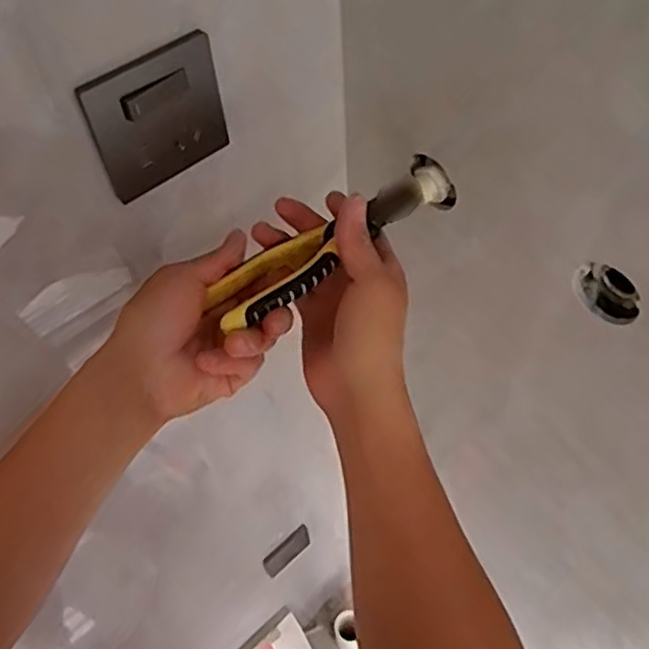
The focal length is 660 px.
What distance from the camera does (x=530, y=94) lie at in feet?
1.203

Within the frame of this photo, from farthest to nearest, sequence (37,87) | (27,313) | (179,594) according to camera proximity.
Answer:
(179,594) → (27,313) → (37,87)

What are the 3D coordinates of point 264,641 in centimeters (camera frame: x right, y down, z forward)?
(-11.2, 58.2, 128.1)

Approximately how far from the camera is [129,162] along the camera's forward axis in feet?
1.307

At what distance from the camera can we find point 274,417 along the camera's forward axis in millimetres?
1742

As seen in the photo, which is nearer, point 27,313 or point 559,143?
point 559,143

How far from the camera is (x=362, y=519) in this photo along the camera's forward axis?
431 mm

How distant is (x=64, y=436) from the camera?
1.301 ft

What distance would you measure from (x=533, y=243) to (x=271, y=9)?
0.771ft

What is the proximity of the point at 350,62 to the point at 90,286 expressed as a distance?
245 millimetres

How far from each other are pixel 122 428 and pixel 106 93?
199 millimetres

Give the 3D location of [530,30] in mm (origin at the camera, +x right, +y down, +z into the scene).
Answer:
(111, -158, 340)

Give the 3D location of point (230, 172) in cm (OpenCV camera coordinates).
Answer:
(-6.8, -11.0, 46.4)

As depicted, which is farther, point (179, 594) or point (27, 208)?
point (179, 594)

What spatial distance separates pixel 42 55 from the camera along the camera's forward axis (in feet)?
1.079

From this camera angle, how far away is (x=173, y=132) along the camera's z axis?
0.407 meters

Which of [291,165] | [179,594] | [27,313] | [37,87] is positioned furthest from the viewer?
[179,594]

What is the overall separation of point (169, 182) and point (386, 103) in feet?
0.551

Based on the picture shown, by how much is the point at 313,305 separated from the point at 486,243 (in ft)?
0.445

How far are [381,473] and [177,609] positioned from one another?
52.06 inches

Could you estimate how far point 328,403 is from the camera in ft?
1.443

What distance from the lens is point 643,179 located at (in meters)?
0.345

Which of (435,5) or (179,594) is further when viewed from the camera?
(179,594)
